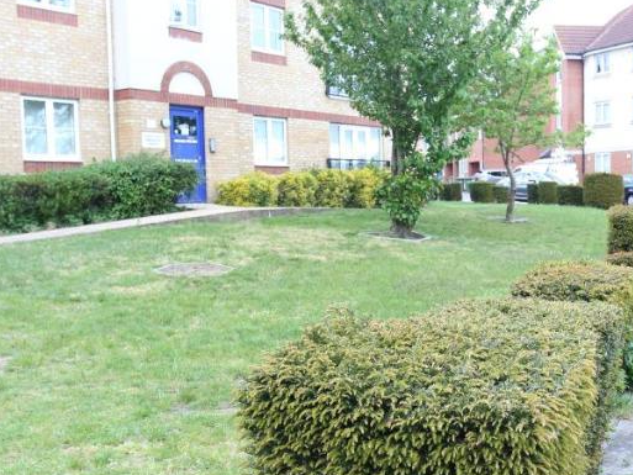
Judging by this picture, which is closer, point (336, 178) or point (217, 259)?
point (217, 259)

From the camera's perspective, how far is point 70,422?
5.33 meters

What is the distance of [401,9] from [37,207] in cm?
719

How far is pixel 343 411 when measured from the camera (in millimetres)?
2804

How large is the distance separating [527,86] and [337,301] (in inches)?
503

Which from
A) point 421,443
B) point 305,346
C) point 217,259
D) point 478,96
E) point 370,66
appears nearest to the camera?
point 421,443

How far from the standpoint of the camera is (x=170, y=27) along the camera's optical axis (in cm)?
2018

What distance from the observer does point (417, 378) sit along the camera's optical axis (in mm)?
2790

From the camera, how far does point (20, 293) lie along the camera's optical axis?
30.0 ft

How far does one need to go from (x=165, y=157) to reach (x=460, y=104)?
6953mm

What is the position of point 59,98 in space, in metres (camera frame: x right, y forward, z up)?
(-5.50, 18.88, 3.03)

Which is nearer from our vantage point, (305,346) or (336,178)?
(305,346)

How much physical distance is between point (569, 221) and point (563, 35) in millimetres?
38244

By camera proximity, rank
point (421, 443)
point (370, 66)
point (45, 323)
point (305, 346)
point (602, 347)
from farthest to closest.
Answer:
point (370, 66) → point (45, 323) → point (602, 347) → point (305, 346) → point (421, 443)

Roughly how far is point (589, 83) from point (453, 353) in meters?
51.9

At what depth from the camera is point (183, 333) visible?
7632 millimetres

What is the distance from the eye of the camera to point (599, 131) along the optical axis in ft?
164

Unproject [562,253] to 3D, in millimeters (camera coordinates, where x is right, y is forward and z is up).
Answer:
(4089, 13132, -264)

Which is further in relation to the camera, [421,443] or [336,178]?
[336,178]

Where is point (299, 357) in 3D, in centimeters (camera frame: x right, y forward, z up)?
(-6, 312, -46)

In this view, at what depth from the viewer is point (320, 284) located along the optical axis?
9946 millimetres

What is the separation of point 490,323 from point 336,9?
11.6 m

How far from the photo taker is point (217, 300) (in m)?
9.08
